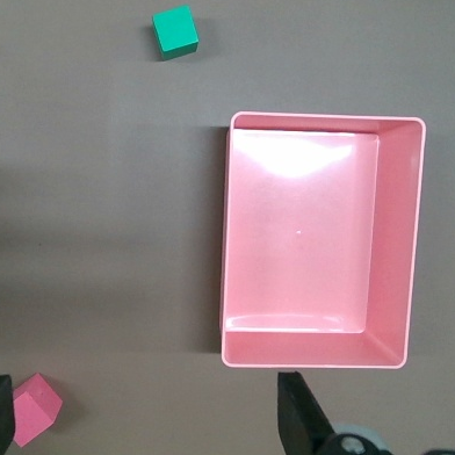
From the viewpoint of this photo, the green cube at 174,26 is 0.586 m away.
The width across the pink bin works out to 0.252 m.
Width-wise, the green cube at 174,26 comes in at 0.052 m.
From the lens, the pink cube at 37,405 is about 0.607 m away.
